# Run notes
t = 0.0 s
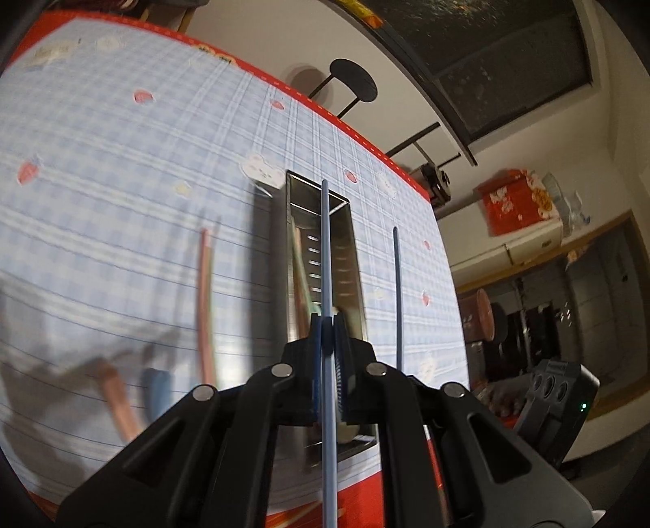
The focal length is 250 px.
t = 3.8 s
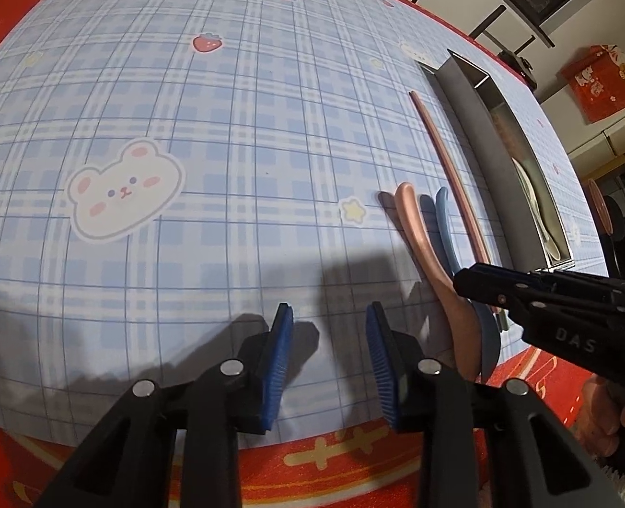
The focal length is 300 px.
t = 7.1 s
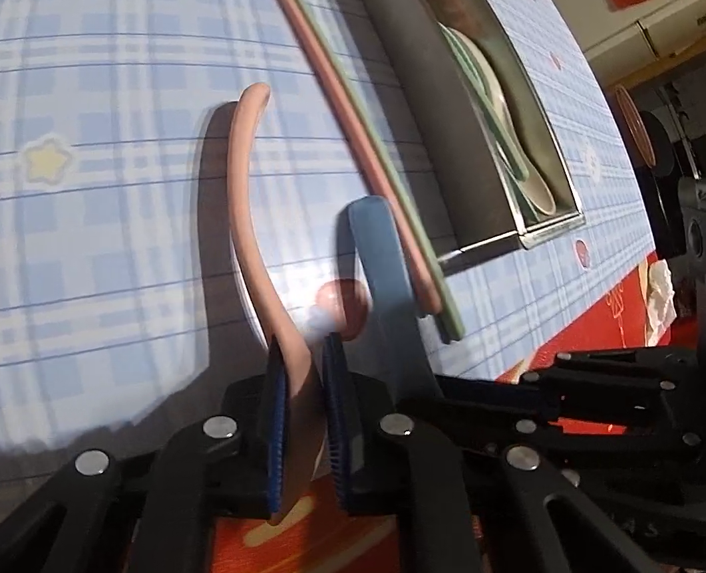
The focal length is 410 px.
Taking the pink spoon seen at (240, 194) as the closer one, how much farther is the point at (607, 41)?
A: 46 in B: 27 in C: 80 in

A

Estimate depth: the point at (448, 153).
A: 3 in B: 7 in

B

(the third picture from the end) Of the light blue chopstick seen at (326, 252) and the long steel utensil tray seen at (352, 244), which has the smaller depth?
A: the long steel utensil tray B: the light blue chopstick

B

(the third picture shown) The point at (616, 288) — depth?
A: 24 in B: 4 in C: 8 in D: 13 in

D

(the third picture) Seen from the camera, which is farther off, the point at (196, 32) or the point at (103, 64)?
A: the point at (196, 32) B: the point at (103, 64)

A

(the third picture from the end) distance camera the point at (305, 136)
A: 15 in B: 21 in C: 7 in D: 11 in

A

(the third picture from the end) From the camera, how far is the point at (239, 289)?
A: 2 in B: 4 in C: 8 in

C

